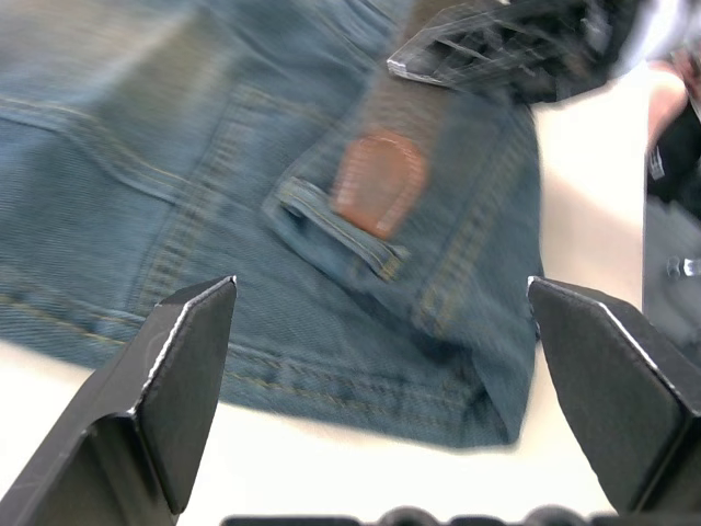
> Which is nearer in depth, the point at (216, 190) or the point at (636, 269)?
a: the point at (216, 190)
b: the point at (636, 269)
a
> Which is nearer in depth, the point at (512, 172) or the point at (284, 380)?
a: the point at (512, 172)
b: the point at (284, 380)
b
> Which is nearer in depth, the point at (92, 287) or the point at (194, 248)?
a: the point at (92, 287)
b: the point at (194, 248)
a
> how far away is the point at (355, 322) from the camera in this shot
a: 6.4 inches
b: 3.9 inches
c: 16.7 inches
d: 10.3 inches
a
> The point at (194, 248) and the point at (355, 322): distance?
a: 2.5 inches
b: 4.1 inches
a
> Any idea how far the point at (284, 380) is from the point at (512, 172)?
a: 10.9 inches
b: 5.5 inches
b
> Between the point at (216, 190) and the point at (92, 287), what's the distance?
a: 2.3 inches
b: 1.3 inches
a
